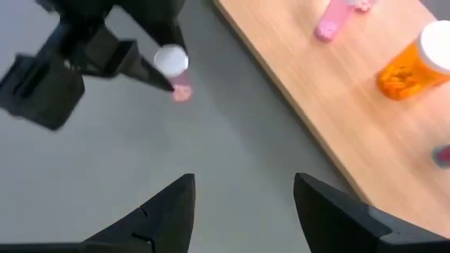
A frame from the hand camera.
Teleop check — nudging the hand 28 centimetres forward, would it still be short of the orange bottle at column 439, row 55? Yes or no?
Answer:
No
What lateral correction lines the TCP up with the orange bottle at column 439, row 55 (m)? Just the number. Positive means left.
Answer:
-0.154
